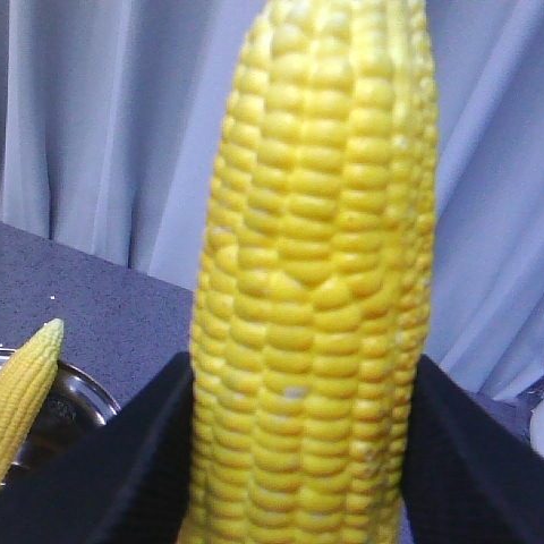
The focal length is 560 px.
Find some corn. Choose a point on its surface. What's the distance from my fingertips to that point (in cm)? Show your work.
Where the fingertips would meet: pixel (305, 392), depth ≈ 12.0 cm
Corn: pixel (312, 308), depth ≈ 9.1 cm
Ahead = object depth - fingertip depth = 9.1 - 12.0 = -2.9 cm
Right of the fingertips ≈ 0.1 cm
Down from the fingertips ≈ -2.1 cm
Straight-line distance = √(ahead² + right² + down²) = √((-2.9)² + 0.1² + (-2.1)²) = 3.6 cm
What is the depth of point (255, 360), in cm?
9.2
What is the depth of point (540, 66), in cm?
58.2
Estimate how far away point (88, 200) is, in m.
0.771
